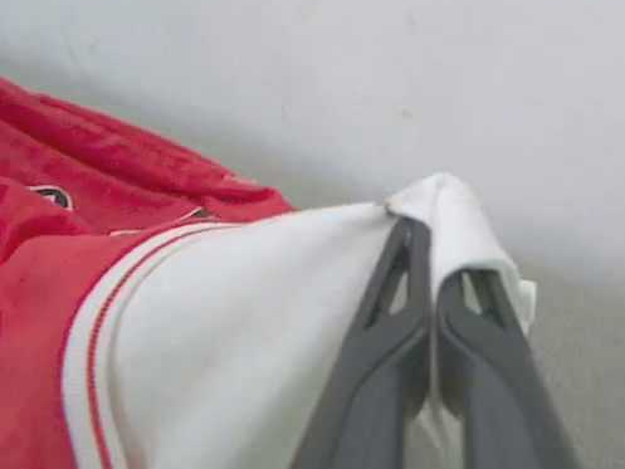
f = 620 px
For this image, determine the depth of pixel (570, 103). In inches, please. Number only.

18.6

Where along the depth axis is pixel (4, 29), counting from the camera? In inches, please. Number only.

28.7

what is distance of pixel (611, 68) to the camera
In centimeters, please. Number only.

43.8

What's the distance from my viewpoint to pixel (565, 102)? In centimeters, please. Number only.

47.5

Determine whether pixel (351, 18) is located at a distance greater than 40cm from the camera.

yes

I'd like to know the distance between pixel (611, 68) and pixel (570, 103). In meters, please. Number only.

0.046

